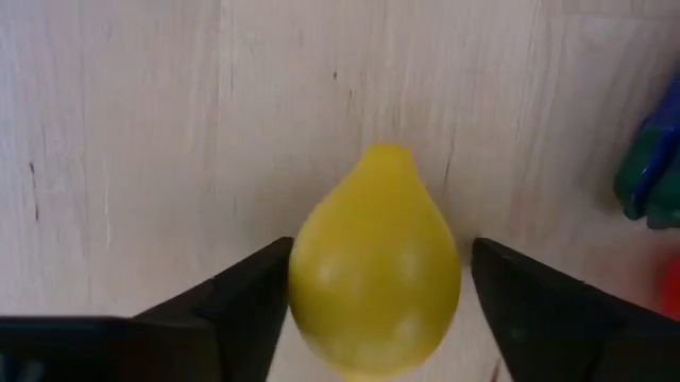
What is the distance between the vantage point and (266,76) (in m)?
0.11

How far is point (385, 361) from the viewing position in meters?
0.08

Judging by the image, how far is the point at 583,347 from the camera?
5.8cm

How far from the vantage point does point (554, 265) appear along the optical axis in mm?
107

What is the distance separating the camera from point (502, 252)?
0.299 feet

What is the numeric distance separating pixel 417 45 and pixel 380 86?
1.6 cm

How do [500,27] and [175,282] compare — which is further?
[175,282]

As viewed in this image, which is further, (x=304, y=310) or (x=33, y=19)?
(x=33, y=19)

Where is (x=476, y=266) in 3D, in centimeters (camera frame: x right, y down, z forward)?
(3.6, 1.9, 9.2)

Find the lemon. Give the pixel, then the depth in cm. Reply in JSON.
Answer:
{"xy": [374, 264], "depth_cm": 7.8}

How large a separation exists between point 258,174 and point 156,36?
0.05 m

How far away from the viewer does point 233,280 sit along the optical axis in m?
0.07

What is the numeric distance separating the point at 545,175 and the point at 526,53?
0.04 meters

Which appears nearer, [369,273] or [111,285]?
[369,273]

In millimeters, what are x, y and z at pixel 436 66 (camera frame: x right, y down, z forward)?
(28, -38, 102)

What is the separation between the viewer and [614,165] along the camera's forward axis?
0.332 feet

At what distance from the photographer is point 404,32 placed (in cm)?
10.2

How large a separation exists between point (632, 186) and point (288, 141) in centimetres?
10.1
